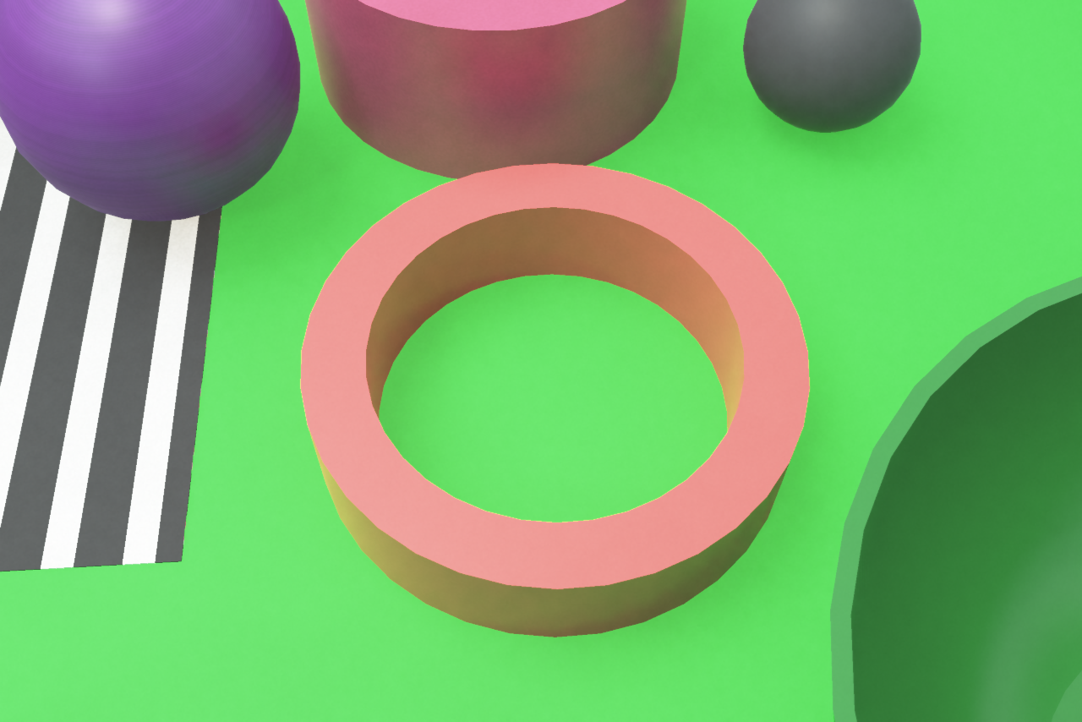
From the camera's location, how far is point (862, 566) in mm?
182

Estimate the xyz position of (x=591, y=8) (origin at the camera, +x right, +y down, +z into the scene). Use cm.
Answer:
(1.1, -7.7, 25.7)

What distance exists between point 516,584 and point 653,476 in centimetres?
5.1

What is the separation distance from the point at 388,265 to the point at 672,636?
96 mm

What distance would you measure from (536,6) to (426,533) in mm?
119

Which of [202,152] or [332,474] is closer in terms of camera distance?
[332,474]

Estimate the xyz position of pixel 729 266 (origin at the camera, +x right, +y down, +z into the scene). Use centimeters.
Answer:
(4.0, -2.0, 24.8)

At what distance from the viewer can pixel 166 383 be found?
258mm

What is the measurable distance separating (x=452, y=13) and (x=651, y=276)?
7.2 cm

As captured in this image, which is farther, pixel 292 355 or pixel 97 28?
pixel 292 355

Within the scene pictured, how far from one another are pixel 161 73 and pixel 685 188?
0.127m

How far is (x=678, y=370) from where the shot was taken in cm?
26.2

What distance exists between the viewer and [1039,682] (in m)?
0.218

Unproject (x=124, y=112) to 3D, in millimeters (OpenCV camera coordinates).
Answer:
(-84, -50, 235)

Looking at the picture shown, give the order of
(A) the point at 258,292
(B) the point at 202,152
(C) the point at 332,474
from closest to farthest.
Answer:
(C) the point at 332,474 < (B) the point at 202,152 < (A) the point at 258,292

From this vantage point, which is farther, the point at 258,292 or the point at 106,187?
the point at 258,292

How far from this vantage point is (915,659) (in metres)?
0.204

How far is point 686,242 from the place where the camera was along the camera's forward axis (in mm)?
251

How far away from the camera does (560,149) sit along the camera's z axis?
287 millimetres

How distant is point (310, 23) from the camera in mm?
292

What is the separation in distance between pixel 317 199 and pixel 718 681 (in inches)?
5.90

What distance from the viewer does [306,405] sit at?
22.8 centimetres

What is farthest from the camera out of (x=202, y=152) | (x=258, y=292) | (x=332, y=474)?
(x=258, y=292)
